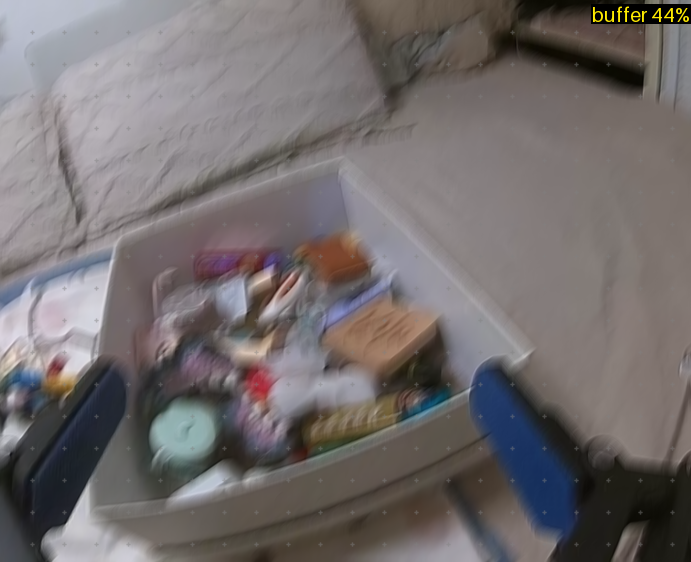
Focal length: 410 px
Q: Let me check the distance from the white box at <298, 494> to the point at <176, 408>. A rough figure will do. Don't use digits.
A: Twelve centimetres
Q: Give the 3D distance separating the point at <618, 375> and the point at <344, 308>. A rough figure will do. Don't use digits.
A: Twenty-six centimetres
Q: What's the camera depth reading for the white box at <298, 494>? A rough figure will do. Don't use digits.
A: Nineteen centimetres
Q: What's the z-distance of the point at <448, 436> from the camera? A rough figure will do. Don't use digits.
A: Twenty-two centimetres
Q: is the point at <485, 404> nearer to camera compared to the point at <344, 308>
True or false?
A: True
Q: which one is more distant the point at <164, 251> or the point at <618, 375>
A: The point at <164, 251>
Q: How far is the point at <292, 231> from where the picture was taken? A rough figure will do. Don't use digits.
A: Forty-five centimetres
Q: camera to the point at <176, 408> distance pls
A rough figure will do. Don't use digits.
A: Twenty-seven centimetres
